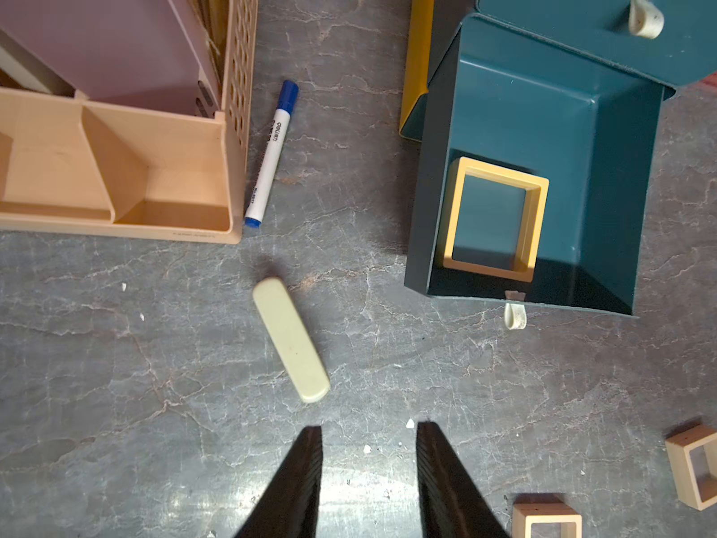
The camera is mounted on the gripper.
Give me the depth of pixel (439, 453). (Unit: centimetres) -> 7.7
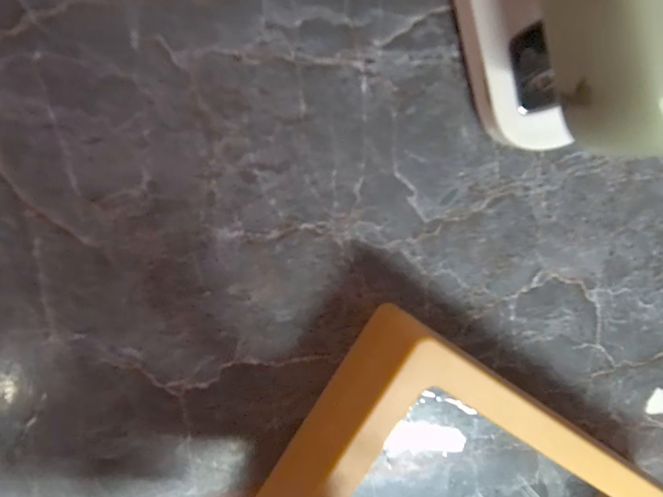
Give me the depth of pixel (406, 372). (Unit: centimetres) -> 9.7
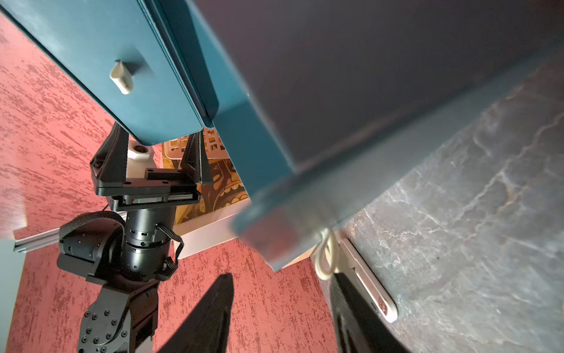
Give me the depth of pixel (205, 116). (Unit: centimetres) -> 23.4
